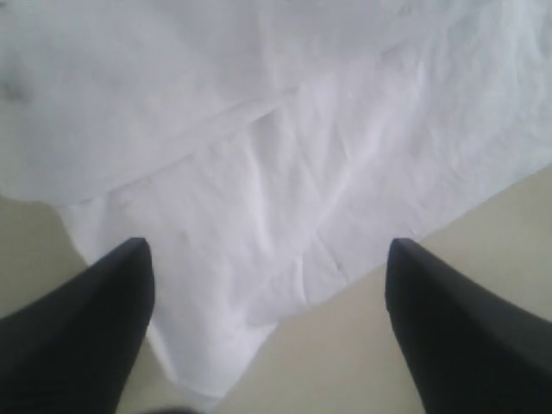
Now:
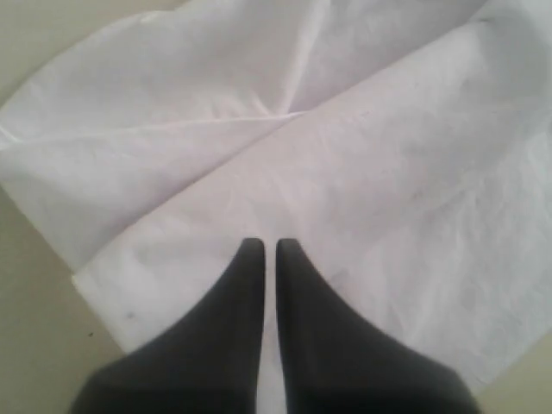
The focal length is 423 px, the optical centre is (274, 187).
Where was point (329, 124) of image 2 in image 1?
out of view
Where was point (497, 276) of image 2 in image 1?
[452, 124]
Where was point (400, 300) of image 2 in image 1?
[348, 125]
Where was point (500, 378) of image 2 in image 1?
[433, 237]
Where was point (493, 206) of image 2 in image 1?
[465, 42]
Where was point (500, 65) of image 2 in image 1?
out of view
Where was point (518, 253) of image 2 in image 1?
[478, 104]
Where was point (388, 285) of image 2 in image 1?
[338, 104]
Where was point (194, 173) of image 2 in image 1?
out of view
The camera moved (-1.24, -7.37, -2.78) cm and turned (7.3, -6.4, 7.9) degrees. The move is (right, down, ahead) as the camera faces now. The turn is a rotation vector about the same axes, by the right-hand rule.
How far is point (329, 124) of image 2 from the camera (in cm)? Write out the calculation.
In image 1: out of view, so can't triangulate
Depth by eye: about 21.1 cm
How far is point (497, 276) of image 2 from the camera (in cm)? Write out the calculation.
In image 1: (452, 124)
Lens distortion: small
With the camera's turn undone = (452, 124) rotated by (-7.3, 6.4, -7.9) degrees = (500, 148)
Shift in y = 148 - 276 = -128 px
Pixels from centre = 148 - 187 = -39 px
Depth = (focal length * move down - pixels from centre * move ahead) / shift = (423 * (-7.37) - (-39) * (-2.78)) / (-128) = (-3117.51 - 108.42) / (-128) = -3225.93 / (-128) = 25.2 cm
